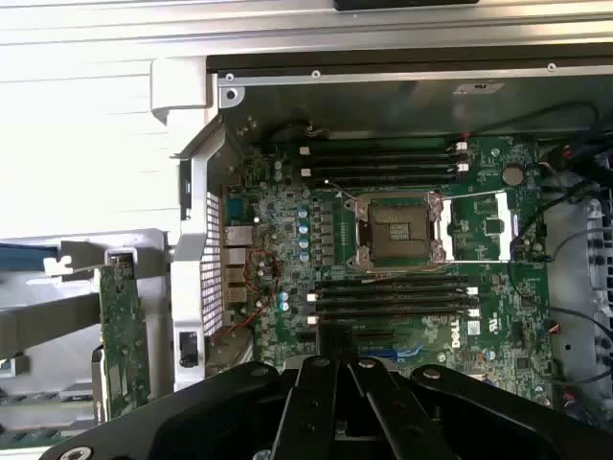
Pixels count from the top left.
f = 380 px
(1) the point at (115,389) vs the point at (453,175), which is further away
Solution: point at (453,175)
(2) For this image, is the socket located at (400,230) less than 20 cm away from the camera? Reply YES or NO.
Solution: NO
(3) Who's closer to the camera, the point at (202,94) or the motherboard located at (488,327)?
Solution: point at (202,94)
